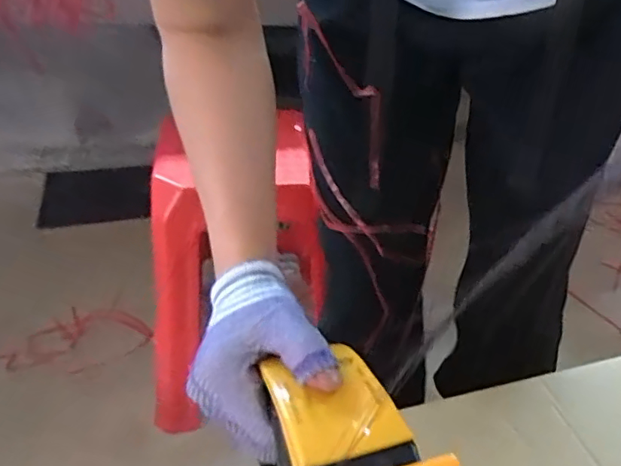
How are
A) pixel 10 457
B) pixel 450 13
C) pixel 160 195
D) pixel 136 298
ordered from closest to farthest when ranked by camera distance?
pixel 450 13 → pixel 160 195 → pixel 10 457 → pixel 136 298

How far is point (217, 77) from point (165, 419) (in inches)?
29.64

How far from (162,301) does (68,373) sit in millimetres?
481

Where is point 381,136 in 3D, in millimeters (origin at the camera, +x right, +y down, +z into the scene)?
(65, -88, 499)

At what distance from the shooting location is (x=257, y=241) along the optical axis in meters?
0.380

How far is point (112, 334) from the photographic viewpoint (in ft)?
4.214

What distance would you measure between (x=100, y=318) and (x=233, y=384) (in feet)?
3.545

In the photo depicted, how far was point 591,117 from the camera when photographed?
0.473 meters

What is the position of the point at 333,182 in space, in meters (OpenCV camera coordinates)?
(0.024, -0.049, 0.536)

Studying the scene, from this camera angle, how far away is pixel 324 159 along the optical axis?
53.9 cm

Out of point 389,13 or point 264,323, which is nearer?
point 264,323

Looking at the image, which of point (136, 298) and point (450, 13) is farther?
point (136, 298)

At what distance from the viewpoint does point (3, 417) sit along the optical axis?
3.715 feet

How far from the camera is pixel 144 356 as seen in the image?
1309mm

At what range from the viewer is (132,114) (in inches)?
68.21

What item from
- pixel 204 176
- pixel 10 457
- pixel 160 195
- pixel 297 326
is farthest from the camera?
pixel 10 457

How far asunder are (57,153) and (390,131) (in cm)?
165.5

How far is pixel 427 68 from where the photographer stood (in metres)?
0.499

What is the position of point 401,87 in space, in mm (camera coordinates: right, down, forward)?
(83, -131, 491)

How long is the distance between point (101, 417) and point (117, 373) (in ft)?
0.311

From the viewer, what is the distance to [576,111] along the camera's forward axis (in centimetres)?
47.0

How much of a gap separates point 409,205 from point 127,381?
3.143 ft

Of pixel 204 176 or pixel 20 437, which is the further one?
pixel 20 437
